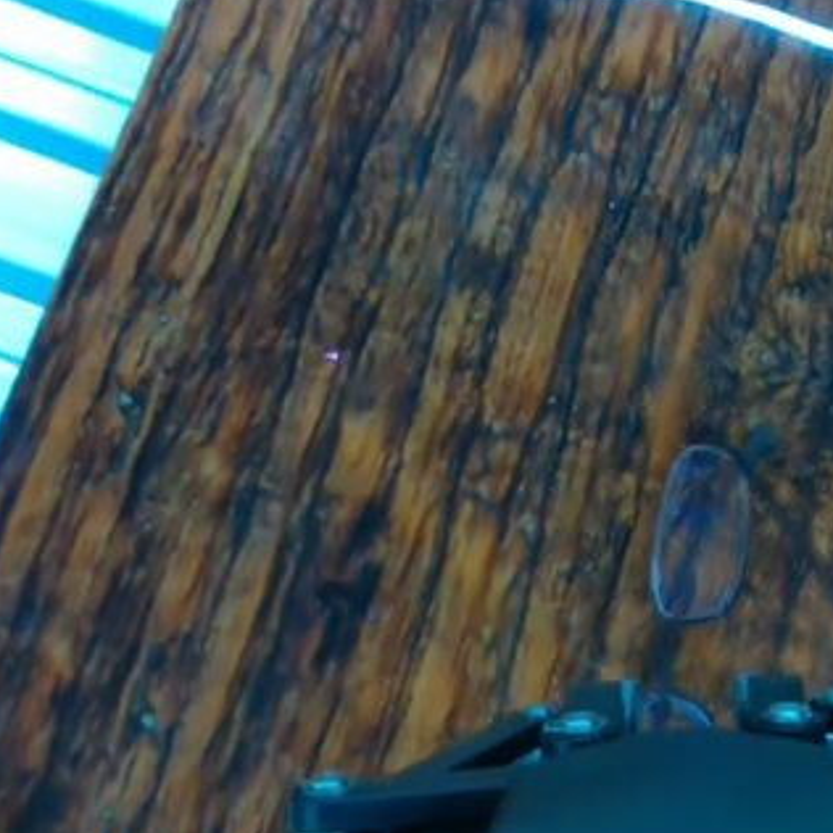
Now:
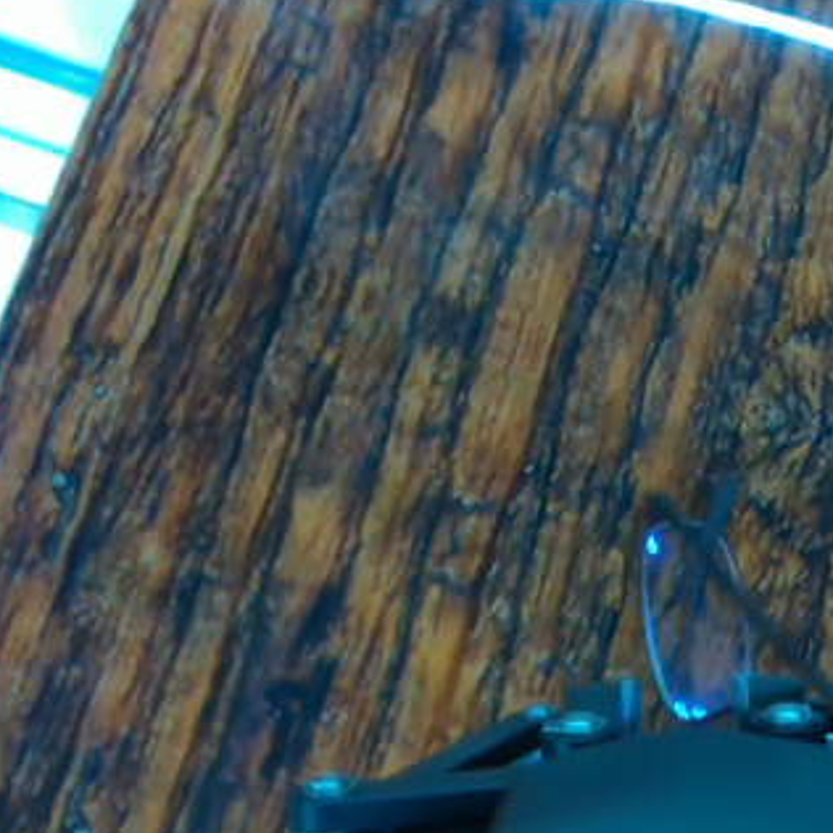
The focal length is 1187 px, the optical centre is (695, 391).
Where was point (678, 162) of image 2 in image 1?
[685, 132]
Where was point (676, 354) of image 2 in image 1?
[682, 303]
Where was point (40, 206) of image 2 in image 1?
[104, 149]
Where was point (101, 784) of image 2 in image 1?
[165, 675]
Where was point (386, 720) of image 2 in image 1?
[426, 619]
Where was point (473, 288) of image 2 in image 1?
[502, 238]
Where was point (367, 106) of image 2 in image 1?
[408, 71]
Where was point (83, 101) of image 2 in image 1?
[146, 55]
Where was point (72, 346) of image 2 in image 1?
[137, 279]
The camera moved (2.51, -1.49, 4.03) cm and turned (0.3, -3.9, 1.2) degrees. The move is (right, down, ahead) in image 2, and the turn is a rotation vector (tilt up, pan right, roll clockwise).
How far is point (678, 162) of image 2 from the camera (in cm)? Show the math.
In image 1: (685, 132)
Lens distortion: small
Without the rotation = (685, 132) rotated by (-0.3, 3.9, -1.2) degrees = (760, 138)
Disparity in x = 760 - 678 = 82 px
Pixels from centre = 760 - 695 = 65 px
Depth = (focal length · move right - pixels from centre · move ahead) / disparity = (1187 · 2.51 - 65 · 4.03) / 82 = (2979.37 - 261.95) / 82 = 2717.42 / 82 = 33.1 cm
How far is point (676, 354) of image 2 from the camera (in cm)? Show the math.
In image 1: (682, 303)
Lens distortion: small
Without the rotation = (682, 303) rotated by (-0.3, 3.9, -1.2) degrees = (761, 309)
Disparity in x = 761 - 676 = 85 px
Pixels from centre = 761 - 695 = 66 px
Depth = (focal length · move right - pixels from centre · move ahead) / disparity = (1187 · 2.51 - 66 · 4.03) / 85 = (2979.37 - 265.98) / 85 = 2713.39 / 85 = 31.9 cm
